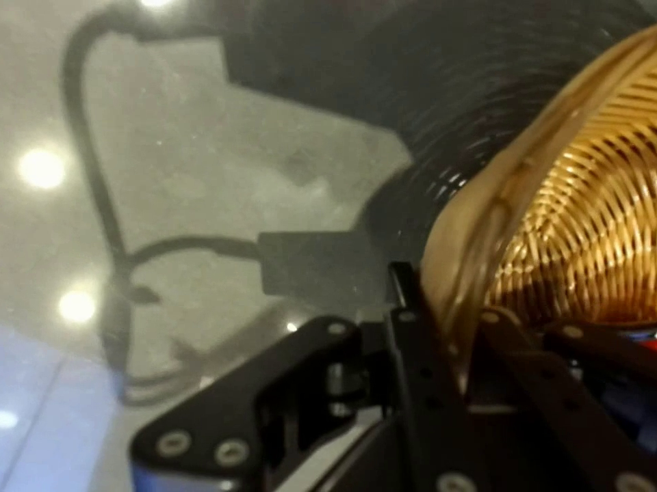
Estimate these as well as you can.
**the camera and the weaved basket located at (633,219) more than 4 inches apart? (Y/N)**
Y

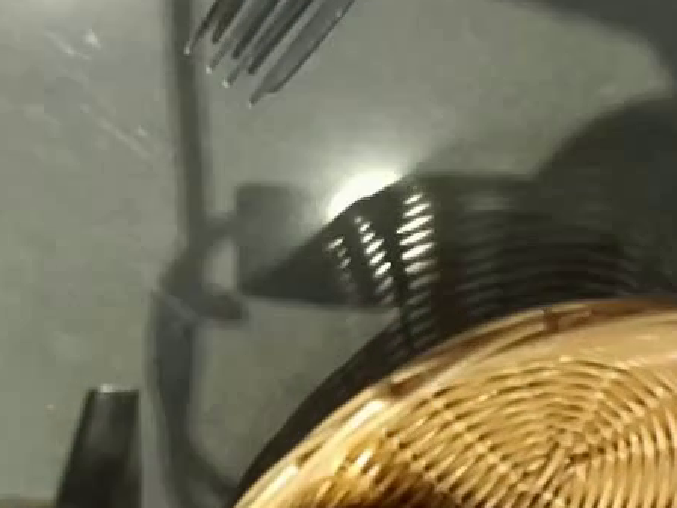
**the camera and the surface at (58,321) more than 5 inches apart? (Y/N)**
Y

